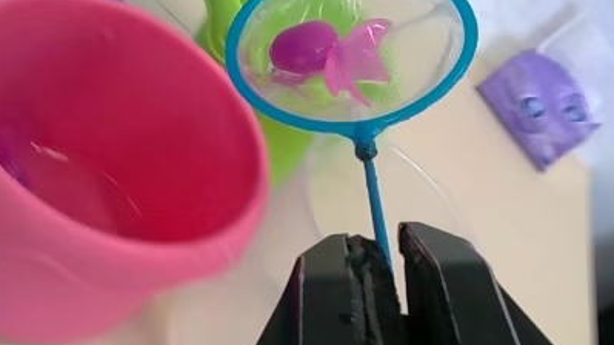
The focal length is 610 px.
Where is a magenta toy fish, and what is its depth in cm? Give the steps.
Position in the image: (310, 50)
Endpoints: (271, 61), (382, 61)
Apparent size = 382 - 271 = 111 px
True size: about 3.6 cm
Depth = focal length * true size / apparent size = 610 * 3.6 / 111 = 19.8 cm
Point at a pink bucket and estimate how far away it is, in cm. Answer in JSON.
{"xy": [94, 150], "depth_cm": 26.5}
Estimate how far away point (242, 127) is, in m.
0.233
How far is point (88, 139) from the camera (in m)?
0.261
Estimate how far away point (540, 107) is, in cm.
71.6
